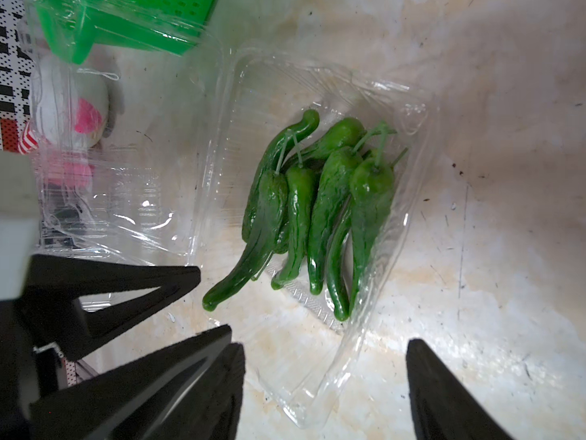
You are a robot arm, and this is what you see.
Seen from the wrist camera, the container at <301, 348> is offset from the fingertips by sixteen millimetres left.
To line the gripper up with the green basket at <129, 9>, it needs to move one hundred forty-six millimetres left.
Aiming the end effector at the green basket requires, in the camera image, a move up.
